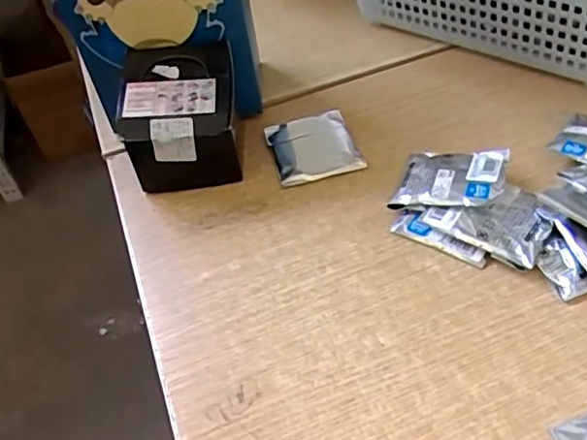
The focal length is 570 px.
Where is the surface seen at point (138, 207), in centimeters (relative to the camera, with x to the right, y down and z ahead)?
(-12.1, -0.9, 45.0)

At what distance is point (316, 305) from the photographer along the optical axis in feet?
1.17

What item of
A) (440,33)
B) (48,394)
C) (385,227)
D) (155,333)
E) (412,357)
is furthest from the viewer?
(48,394)

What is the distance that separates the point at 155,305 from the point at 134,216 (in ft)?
0.31

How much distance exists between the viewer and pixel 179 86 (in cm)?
43.0

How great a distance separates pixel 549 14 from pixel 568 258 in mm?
221

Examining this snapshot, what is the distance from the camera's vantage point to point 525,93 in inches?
19.51

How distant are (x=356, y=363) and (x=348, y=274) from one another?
0.07 metres

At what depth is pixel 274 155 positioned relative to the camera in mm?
469

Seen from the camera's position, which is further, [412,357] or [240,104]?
[240,104]

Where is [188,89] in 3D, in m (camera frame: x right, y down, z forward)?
(-0.078, -0.097, 0.429)

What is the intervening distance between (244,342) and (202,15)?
26.1 cm

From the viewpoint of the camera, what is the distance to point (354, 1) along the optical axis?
65.2 centimetres

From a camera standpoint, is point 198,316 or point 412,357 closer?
point 412,357

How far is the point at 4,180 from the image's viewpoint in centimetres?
161.4

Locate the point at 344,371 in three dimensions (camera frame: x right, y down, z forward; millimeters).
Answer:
(29, 86, 322)

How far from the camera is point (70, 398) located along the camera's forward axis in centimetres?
117.8

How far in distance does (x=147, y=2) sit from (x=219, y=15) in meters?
0.06

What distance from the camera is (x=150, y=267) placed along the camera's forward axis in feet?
1.32

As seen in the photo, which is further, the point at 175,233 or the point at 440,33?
the point at 440,33

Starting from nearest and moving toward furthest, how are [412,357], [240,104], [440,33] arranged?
[412,357], [240,104], [440,33]

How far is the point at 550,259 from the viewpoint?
351 millimetres

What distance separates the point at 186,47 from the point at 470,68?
0.864 feet
